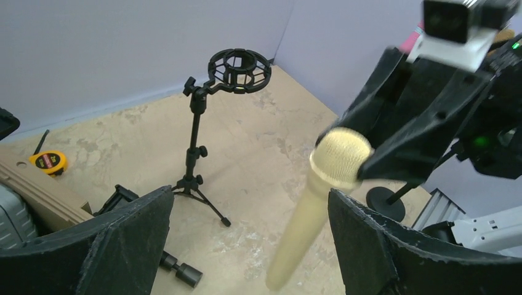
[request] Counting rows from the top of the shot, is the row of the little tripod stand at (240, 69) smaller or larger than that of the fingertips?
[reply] Smaller
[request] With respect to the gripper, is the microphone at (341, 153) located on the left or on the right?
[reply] Right
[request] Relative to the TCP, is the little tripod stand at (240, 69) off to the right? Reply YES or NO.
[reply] NO
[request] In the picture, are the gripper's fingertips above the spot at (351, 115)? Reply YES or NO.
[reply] NO
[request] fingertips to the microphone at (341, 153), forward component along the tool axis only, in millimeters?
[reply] 56 mm
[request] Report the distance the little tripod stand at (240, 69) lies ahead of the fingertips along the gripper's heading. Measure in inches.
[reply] 10.8 in
